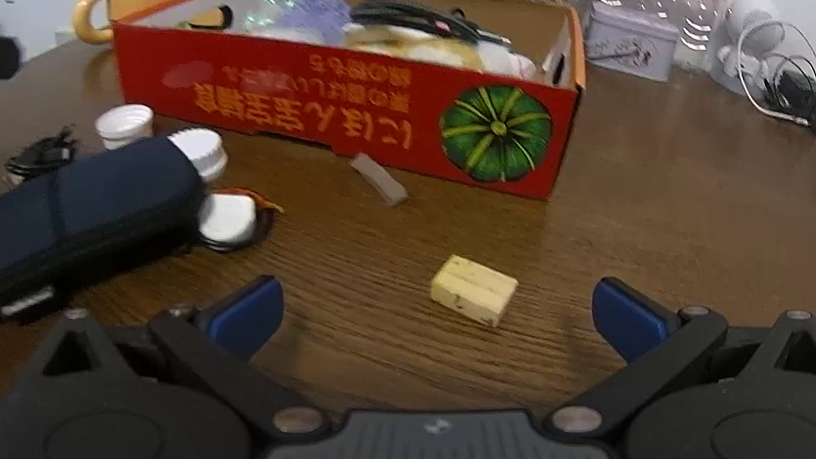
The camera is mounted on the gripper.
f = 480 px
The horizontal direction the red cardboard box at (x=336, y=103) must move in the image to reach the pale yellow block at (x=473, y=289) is right.
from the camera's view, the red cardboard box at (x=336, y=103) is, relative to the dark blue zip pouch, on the right.
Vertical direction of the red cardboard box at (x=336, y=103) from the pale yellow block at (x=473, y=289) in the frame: up
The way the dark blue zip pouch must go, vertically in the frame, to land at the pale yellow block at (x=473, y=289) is down.
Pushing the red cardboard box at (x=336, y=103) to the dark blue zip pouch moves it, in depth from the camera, closer
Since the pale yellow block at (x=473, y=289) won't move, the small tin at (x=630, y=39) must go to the left in the image to meet it.
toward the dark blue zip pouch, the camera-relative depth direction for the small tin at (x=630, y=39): closer
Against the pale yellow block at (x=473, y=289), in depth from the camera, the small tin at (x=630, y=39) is farther.
